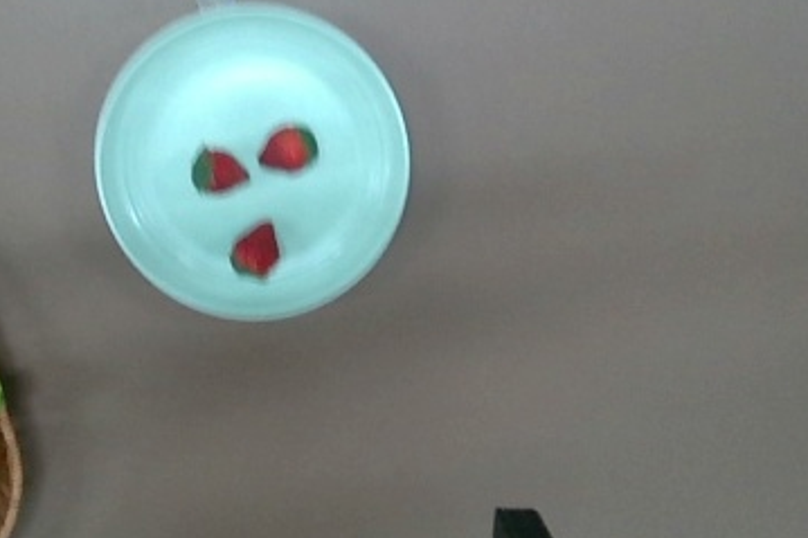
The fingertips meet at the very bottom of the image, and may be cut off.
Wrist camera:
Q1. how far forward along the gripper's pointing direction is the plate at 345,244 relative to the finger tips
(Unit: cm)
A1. Roughly 40.9 cm.

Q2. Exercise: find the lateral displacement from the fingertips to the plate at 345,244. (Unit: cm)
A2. Estimate: 4.4 cm right.

